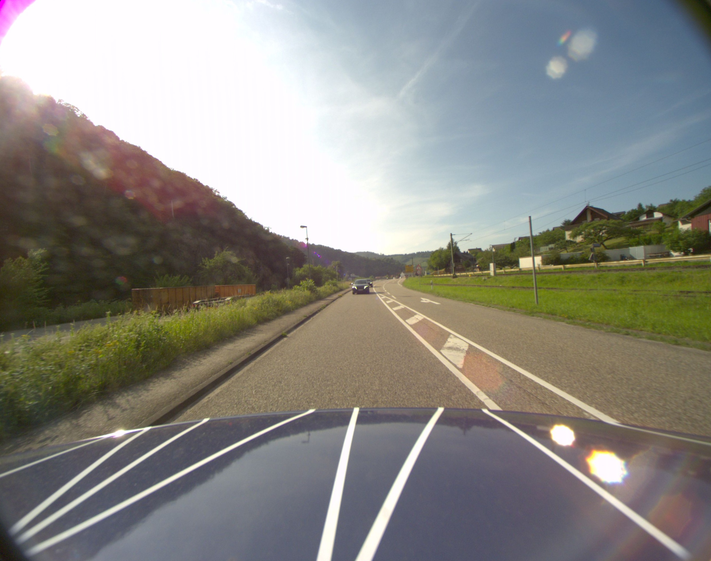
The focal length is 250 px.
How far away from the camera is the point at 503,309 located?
11.2 metres

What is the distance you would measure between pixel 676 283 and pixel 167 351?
21038 mm

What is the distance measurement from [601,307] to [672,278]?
794 centimetres

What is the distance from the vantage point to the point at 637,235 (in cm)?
4646

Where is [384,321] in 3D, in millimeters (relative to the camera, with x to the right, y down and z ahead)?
(1131, 1560, 10218)

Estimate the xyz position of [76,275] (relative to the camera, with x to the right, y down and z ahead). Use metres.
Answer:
(-76.61, -2.25, 68.32)

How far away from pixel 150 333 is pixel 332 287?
2891 cm

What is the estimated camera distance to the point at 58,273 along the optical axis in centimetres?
6406

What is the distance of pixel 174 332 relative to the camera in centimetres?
572

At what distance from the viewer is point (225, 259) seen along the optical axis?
128 feet

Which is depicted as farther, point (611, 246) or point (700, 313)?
point (611, 246)

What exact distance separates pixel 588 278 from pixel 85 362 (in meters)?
24.6

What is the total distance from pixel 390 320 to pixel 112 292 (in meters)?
95.2

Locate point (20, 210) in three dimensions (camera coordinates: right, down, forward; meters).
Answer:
(-87.62, -19.06, 65.10)

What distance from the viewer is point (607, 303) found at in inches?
366

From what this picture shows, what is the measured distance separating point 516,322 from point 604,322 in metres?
2.22

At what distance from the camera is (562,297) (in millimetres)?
11871

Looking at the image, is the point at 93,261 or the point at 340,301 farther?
the point at 93,261

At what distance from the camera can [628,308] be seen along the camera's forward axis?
8359mm

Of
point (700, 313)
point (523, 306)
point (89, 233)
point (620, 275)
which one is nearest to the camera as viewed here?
point (700, 313)

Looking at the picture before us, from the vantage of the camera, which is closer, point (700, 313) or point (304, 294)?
point (700, 313)

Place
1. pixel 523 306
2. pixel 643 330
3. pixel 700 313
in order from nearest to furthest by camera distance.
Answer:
pixel 643 330 → pixel 700 313 → pixel 523 306

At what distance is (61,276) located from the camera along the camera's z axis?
5795cm
